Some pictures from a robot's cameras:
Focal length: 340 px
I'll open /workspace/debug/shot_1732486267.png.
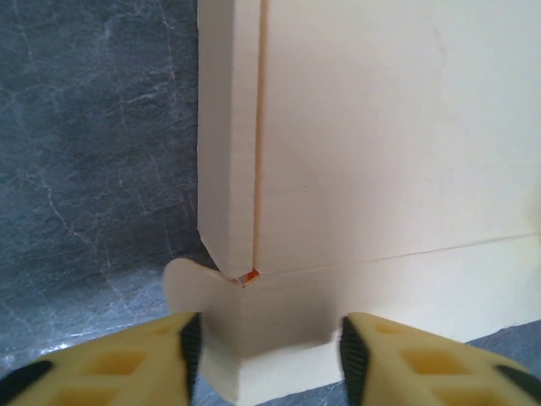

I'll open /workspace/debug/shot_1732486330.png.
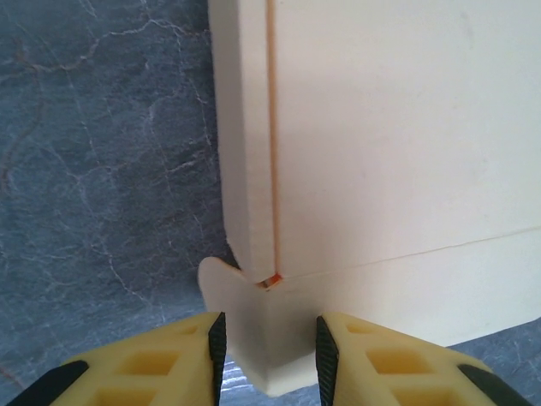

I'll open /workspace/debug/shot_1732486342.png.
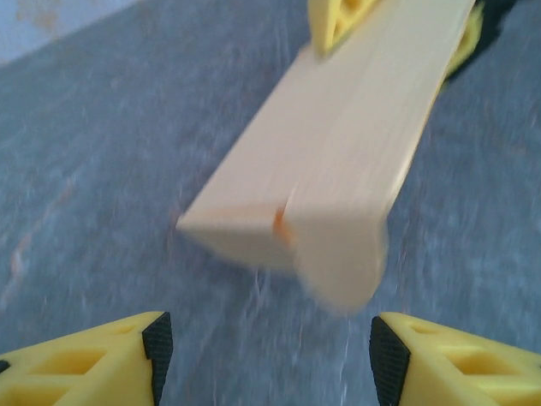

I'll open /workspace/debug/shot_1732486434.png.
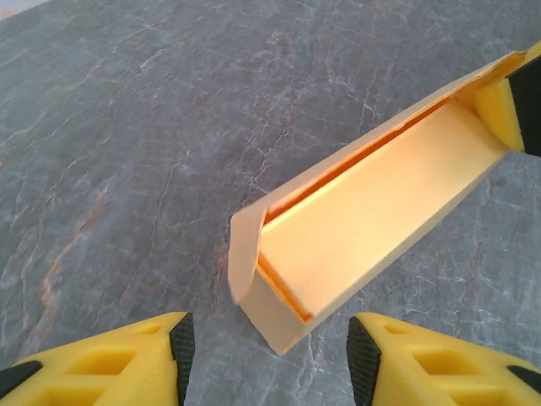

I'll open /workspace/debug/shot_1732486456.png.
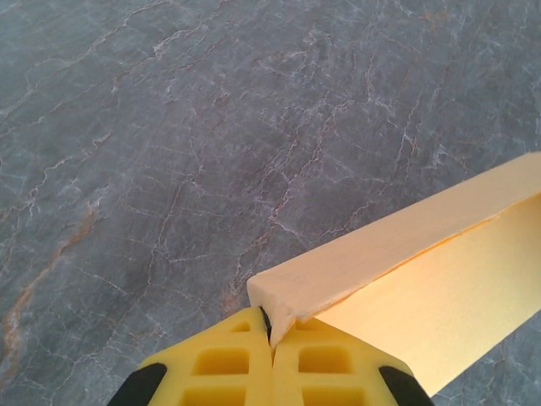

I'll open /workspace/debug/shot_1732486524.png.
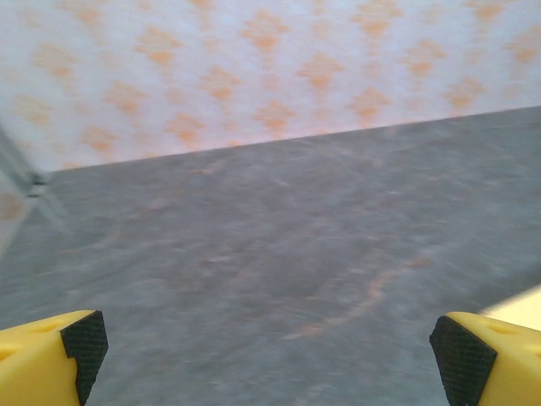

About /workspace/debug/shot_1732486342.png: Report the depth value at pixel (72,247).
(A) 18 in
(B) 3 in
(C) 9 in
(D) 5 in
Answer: (C) 9 in
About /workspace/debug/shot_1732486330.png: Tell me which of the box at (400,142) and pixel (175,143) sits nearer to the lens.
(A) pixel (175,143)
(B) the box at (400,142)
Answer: (B) the box at (400,142)
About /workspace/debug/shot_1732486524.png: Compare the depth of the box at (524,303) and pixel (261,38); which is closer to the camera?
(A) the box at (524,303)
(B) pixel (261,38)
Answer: (A) the box at (524,303)
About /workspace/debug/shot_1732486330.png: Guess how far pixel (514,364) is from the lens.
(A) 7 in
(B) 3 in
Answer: (A) 7 in
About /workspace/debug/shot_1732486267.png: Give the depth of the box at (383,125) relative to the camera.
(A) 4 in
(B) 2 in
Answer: (A) 4 in
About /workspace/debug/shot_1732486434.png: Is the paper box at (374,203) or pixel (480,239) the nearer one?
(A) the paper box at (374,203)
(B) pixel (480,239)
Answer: (A) the paper box at (374,203)
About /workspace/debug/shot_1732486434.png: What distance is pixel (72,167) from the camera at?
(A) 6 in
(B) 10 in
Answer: (B) 10 in
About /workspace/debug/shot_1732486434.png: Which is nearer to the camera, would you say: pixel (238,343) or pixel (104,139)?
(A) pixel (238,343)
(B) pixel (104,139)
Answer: (A) pixel (238,343)
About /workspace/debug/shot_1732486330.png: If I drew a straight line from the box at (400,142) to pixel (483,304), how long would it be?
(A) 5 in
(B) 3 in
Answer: (B) 3 in
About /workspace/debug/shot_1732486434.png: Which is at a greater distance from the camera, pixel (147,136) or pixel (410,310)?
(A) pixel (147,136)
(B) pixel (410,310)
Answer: (A) pixel (147,136)
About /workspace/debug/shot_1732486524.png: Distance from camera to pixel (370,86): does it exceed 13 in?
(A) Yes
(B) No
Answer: (A) Yes
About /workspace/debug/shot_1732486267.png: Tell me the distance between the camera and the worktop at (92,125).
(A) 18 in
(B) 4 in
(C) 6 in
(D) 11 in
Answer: (B) 4 in
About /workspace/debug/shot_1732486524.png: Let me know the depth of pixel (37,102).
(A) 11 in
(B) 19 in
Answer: (B) 19 in
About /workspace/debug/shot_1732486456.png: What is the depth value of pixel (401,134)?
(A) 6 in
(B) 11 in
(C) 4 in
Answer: (B) 11 in
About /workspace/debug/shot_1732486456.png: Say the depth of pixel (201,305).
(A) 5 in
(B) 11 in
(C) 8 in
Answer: (C) 8 in
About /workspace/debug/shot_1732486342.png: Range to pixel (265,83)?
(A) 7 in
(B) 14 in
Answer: (B) 14 in
